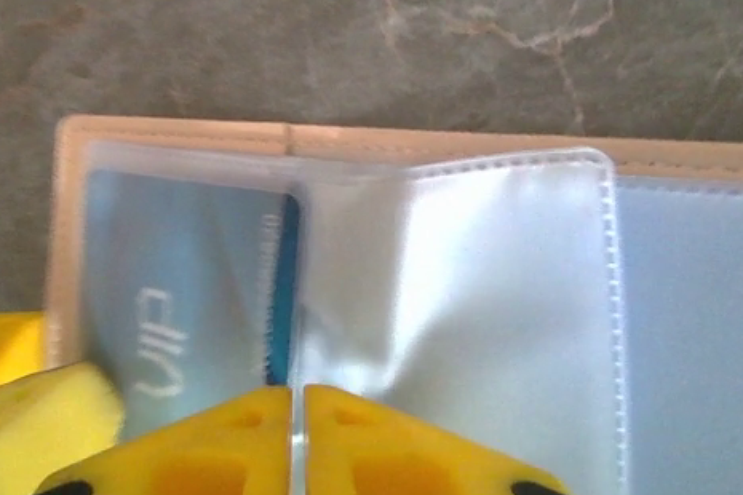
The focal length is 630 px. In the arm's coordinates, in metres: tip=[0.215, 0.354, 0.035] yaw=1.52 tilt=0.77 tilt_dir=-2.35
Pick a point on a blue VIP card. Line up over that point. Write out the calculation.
Blue VIP card: at (187, 305)
Spot straight below the gripper: (361, 388)
Gap right in the picture ≈ -0.032 m
Gap up in the picture ≈ 0.012 m
Picture right, in the arm's axes = (cos(yaw), sin(yaw)) = (cos(1.52), sin(1.52)) = (0.051, 0.999)
Picture up, in the arm's axes = (-sin(yaw), cos(yaw)) = (-0.999, 0.051)
Move = gap right × picture right + gap up × picture up = -0.032 × (0.051, 0.999) + 0.012 × (-0.999, 0.051) = (-0.014, -0.031) m
Target = tip + move = (0.215, 0.354) + (-0.014, -0.031) = (0.201, 0.323) m
Distance to move = √((-0.014)² + (-0.031)²) = 0.034 m
Lined up before moving (within 0.02 m)? 0.034 ≥ 0.02, so no
